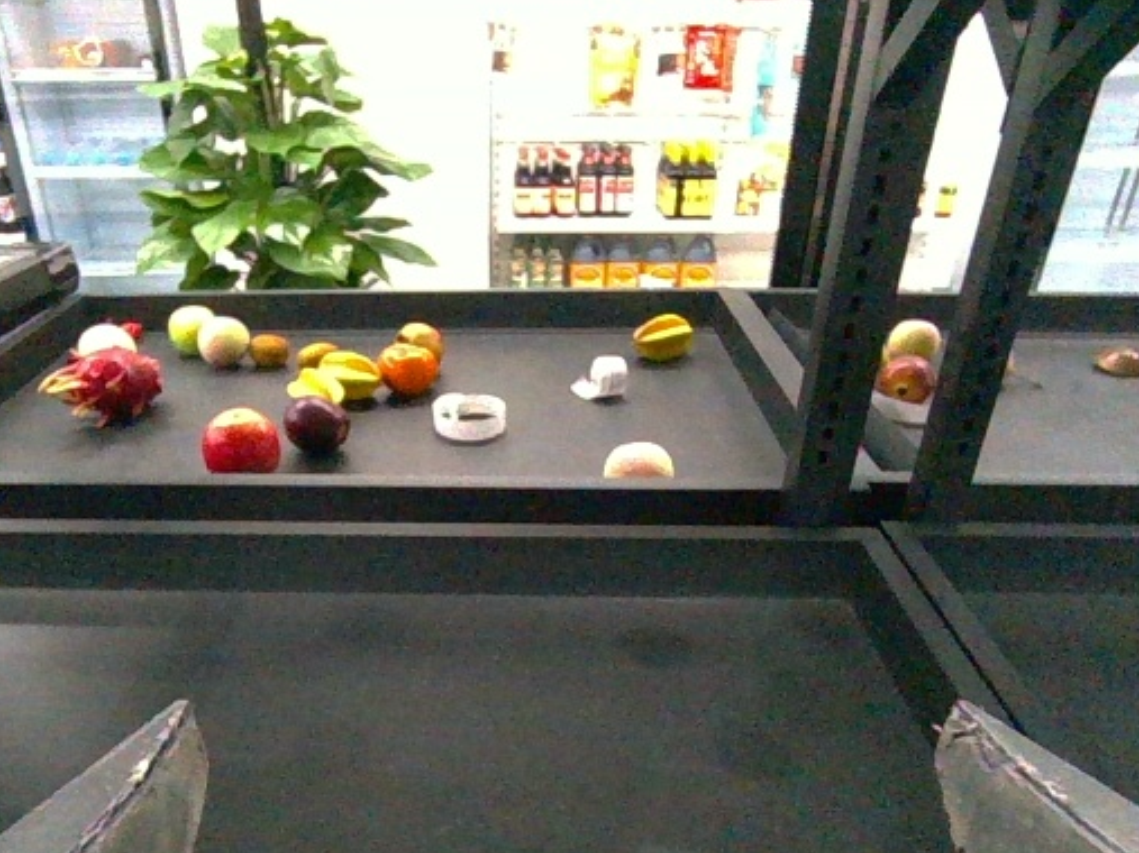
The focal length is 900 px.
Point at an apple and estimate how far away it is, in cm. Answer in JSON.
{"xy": [239, 438], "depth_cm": 104.9}
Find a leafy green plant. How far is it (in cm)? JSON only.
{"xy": [239, 207], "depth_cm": 226.8}
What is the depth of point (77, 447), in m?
1.172
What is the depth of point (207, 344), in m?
1.403
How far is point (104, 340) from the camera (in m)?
1.384
